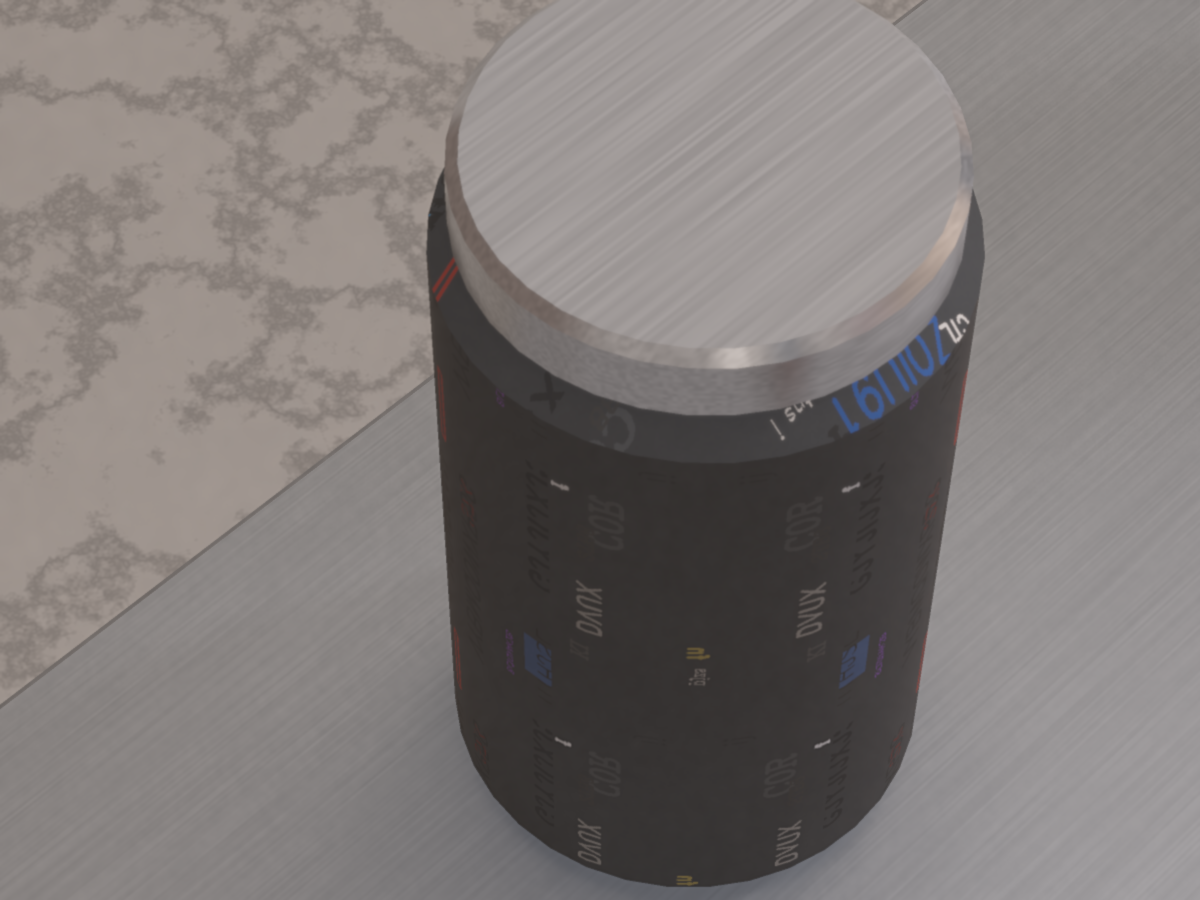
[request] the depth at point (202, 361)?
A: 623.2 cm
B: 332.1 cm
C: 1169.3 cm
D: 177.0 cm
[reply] D
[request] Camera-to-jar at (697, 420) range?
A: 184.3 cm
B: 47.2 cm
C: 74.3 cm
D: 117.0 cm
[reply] B
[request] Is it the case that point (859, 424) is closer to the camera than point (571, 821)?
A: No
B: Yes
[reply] B
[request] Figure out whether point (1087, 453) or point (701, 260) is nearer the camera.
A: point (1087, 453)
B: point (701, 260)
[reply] B
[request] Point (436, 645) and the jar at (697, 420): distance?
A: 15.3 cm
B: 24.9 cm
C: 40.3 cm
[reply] A
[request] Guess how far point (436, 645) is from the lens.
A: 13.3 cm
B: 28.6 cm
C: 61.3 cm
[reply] C
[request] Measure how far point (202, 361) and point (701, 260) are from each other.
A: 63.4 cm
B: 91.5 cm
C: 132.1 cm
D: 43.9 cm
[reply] C
